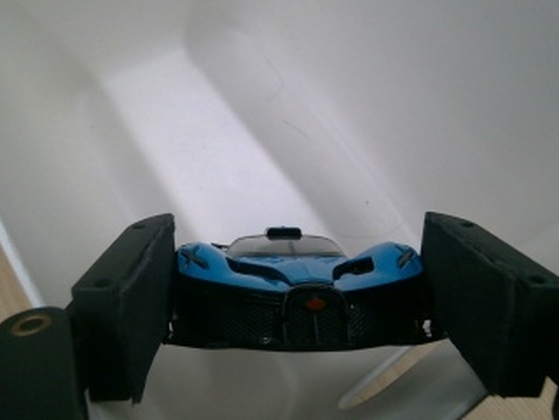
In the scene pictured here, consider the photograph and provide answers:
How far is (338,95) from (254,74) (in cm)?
6.5

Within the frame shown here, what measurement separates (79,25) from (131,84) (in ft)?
0.169

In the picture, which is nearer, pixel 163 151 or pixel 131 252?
pixel 131 252

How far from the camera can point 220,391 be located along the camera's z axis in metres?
0.210

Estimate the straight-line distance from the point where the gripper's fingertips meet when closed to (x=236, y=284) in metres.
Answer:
0.032

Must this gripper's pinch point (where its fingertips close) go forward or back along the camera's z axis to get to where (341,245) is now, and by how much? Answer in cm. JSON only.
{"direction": "forward", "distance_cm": 13.1}

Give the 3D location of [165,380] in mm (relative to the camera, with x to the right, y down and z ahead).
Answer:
(-62, 92, 203)

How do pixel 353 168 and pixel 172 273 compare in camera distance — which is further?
pixel 353 168

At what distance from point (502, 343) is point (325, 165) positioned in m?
0.199

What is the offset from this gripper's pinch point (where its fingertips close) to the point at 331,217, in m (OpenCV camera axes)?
(0.029, -0.001, 0.138)

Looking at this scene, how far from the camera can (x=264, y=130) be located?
0.270m

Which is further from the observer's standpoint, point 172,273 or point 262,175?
point 262,175

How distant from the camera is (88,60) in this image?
9.97 inches

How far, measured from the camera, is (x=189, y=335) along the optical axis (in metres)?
0.088

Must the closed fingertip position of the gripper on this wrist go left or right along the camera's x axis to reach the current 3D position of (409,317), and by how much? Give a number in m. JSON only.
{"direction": "right", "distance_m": 0.027}

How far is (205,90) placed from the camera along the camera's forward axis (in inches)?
10.99

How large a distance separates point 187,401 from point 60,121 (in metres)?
0.192

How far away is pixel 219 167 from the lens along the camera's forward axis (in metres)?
0.257

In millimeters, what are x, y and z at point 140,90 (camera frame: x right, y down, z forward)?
(-102, -88, 273)

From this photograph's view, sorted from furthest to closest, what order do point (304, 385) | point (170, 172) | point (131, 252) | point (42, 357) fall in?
point (170, 172), point (304, 385), point (131, 252), point (42, 357)

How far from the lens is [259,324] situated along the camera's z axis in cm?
8.5

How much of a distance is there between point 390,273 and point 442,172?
6.35 inches

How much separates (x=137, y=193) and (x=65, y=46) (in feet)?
0.339

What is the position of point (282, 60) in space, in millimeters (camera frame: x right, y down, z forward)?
(2, -111, 281)

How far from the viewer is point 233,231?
24.1cm

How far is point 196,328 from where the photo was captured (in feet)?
0.289

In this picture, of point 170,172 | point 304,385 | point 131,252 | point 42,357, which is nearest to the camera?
point 42,357
